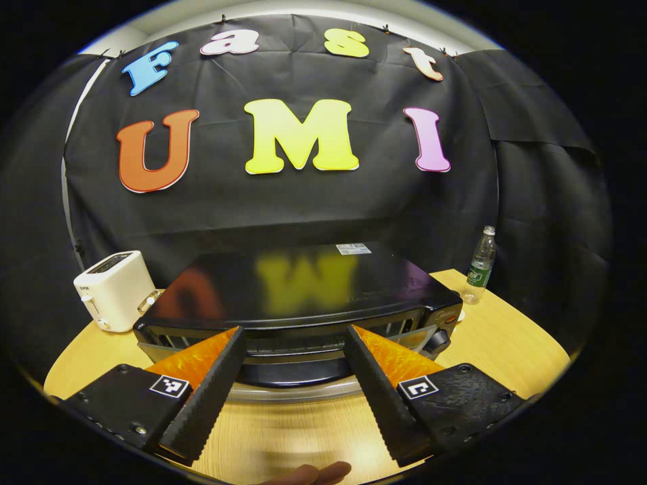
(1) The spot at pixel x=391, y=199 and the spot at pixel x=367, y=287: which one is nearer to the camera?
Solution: The spot at pixel x=367, y=287.
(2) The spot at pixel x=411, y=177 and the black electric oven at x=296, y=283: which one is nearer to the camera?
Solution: The black electric oven at x=296, y=283.
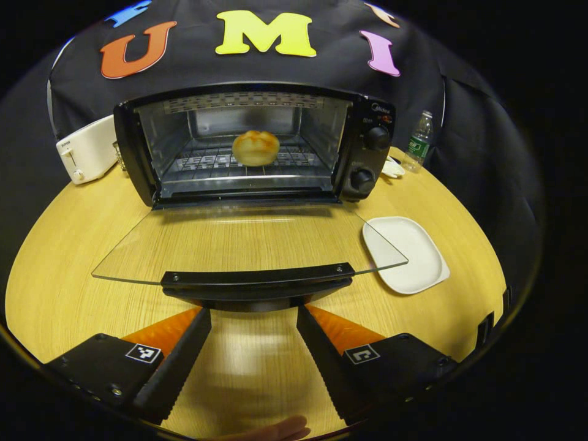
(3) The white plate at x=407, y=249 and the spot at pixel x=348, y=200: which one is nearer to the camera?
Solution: The white plate at x=407, y=249.
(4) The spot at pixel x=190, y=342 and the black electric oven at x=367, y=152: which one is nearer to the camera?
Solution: The spot at pixel x=190, y=342.
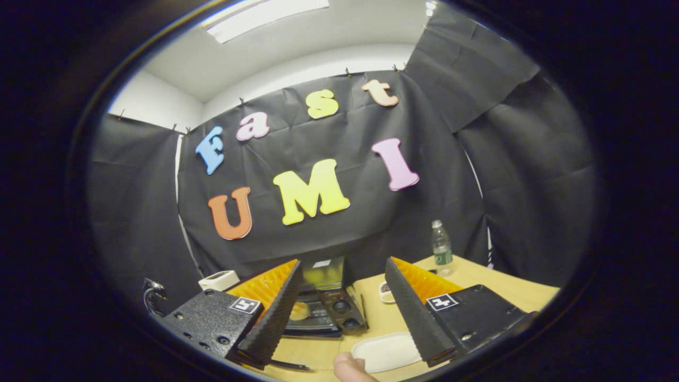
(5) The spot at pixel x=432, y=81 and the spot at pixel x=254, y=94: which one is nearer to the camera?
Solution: The spot at pixel x=432, y=81.
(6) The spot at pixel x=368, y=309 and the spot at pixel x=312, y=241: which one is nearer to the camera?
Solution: The spot at pixel x=368, y=309.
